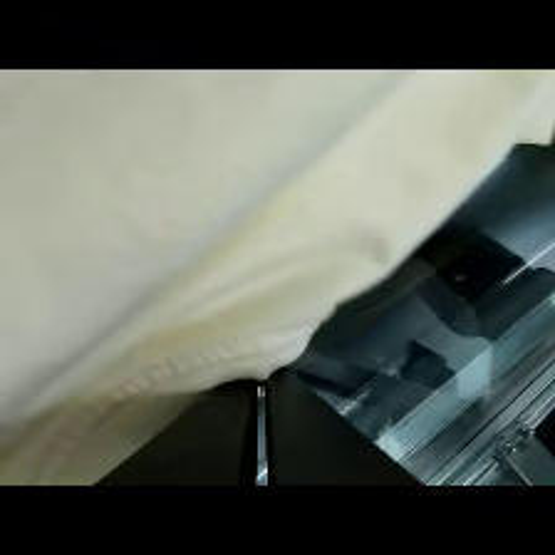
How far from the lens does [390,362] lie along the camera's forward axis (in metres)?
0.34

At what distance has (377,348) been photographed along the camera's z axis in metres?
0.33

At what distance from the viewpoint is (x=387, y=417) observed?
1.185 feet

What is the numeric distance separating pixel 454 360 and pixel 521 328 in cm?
7.2

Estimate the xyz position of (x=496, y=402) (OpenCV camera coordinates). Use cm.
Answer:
(17.8, 8.7, 44.4)

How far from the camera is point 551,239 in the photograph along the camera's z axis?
0.39 metres

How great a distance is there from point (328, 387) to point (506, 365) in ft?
0.57

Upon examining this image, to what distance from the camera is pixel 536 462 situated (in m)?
0.44

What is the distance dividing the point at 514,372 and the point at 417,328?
0.14 m

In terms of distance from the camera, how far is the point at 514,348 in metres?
0.42

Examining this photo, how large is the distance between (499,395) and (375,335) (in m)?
0.17

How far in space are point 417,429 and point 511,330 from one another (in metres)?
0.10

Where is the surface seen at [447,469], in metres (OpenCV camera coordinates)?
(0.139, 0.135, 0.437)

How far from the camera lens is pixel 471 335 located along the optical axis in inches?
15.07

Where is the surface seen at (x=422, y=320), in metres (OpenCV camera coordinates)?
(0.095, 0.020, 0.345)

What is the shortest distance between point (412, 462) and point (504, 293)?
12.7 cm

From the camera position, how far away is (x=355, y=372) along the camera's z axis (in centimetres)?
33.0

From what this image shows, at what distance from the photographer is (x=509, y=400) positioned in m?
0.46
